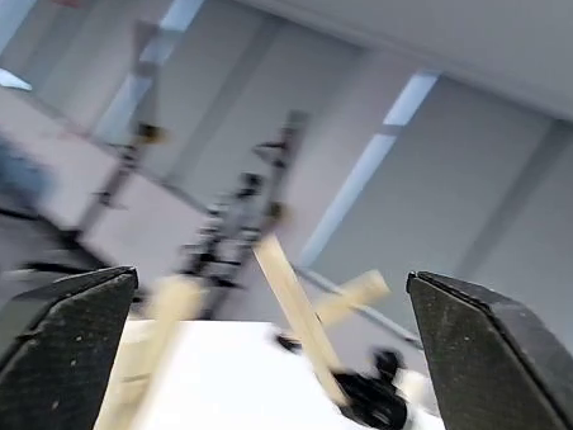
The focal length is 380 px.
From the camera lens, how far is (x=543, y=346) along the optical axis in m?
0.060

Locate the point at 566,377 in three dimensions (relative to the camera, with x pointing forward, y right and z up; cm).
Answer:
(5.6, 4.1, -2.4)

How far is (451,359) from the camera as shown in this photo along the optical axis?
76 millimetres

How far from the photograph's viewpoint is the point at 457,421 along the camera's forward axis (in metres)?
0.072

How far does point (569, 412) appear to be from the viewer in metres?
0.051

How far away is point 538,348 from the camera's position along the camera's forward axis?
0.059 metres

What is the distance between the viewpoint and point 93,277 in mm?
80

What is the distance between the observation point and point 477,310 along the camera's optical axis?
69 millimetres

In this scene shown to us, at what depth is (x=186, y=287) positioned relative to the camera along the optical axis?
0.370 meters

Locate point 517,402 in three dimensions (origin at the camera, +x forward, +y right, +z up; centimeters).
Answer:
(5.8, 3.6, -2.9)

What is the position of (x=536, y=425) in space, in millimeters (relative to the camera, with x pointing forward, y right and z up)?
(55, 37, -31)

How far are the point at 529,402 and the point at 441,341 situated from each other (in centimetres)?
2.4

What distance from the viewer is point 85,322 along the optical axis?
7.1 cm
